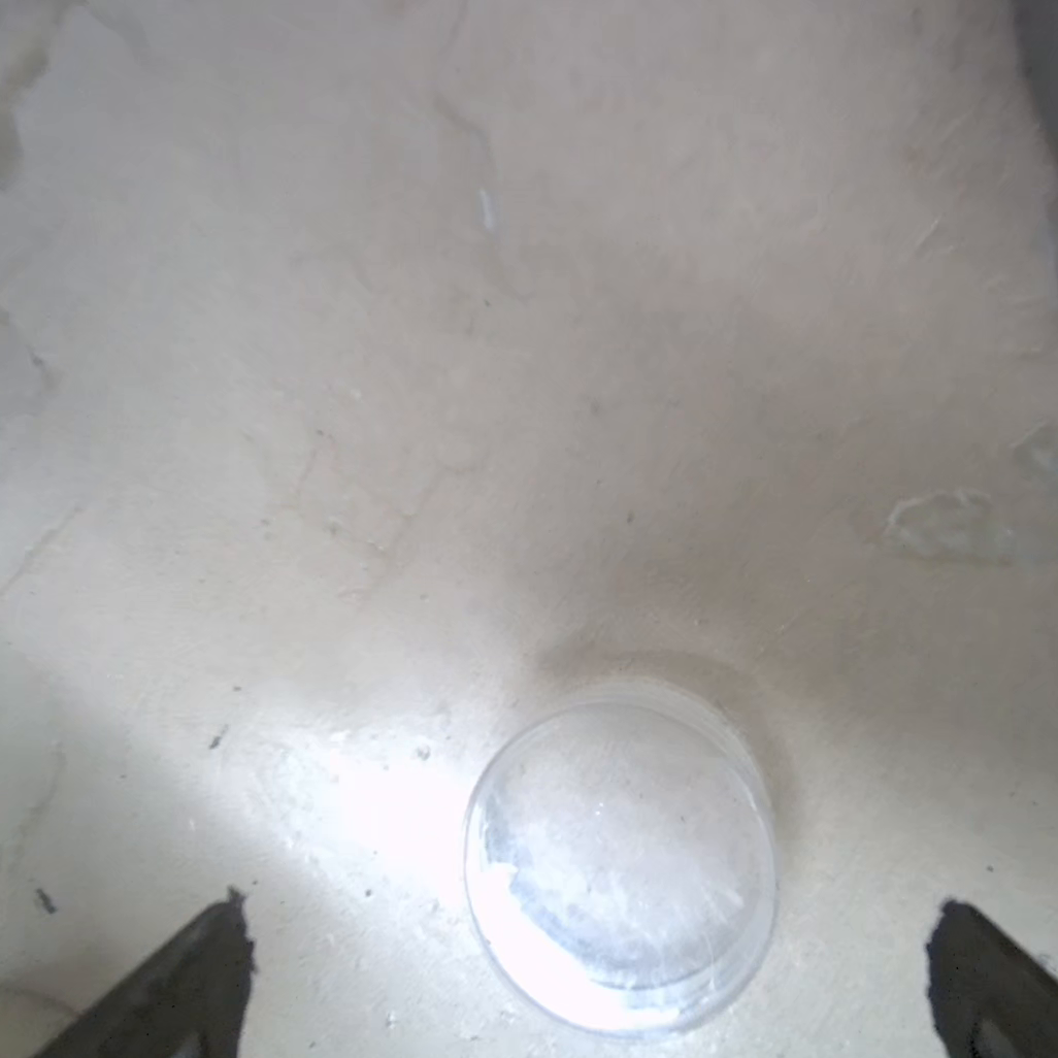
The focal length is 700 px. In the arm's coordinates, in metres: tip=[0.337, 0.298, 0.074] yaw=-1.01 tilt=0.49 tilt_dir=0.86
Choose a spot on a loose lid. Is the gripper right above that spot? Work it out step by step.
Loose lid: at (626, 861)
Where the gripper would land: (636, 810)
Error right in the image ~ -0.002 m
Error up in the image ~ -0.011 m
Image right, in the arm's axes = (cos(yaw), sin(yaw)) = (cos(-1.01), sin(-1.01)) = (0.532, -0.847)
Image up, in the arm's axes = (-sin(yaw), cos(yaw)) = (0.847, 0.532)
Move = error right * image right + error up * image up = -0.002 * (0.532, -0.847) + (-0.011) * (0.847, 0.532) = (-0.010, -0.004) m
Goal = tip + move = (0.337, 0.298) + (-0.010, -0.004) = (0.327, 0.294) m
Length of the move = sqrt((-0.010)**2 + (-0.004)**2) = 0.011 m
Lined up (within 0.02 m)? 0.011 < 0.02, so yes
